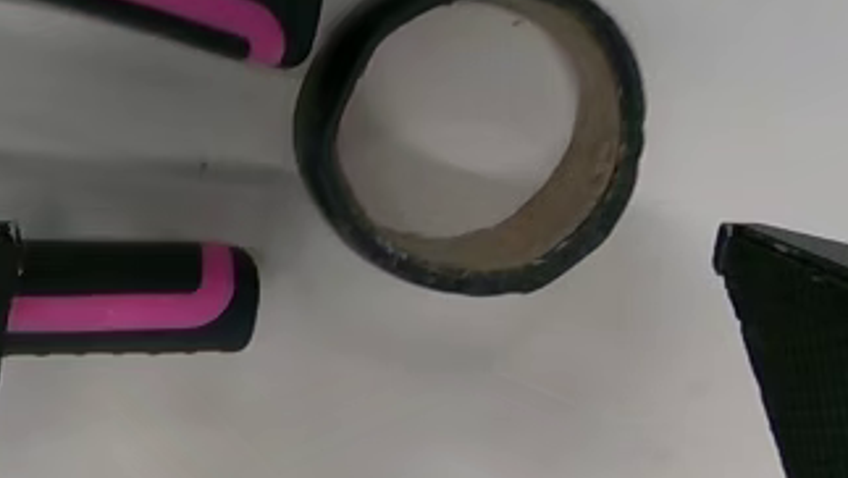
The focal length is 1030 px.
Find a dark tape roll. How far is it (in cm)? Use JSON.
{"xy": [510, 256], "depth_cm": 13.5}
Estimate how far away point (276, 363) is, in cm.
13.5
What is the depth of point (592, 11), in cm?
13.1
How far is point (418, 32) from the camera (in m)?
0.130
